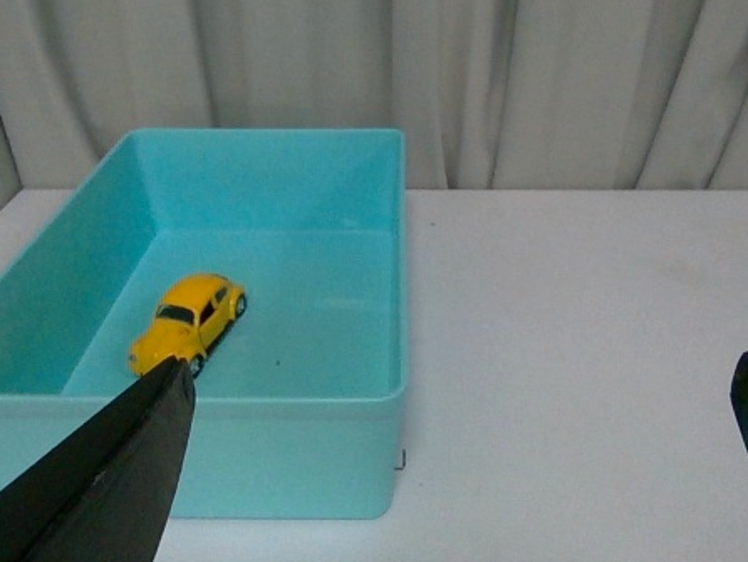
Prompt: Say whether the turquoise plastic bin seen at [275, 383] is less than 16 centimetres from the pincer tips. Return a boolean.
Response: false

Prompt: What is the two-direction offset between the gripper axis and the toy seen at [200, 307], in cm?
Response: left 13.7 and down 20.6

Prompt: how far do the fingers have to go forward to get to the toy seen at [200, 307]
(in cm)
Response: 28.3

